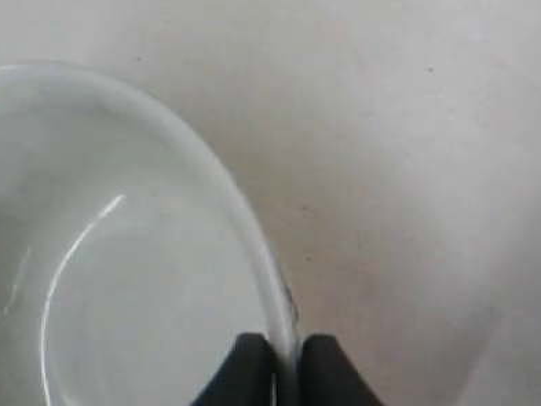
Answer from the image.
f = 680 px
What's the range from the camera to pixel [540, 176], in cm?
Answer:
15.1 centimetres
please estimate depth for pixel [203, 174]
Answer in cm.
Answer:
17.1 centimetres
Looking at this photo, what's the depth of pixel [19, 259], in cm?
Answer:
18.5 centimetres
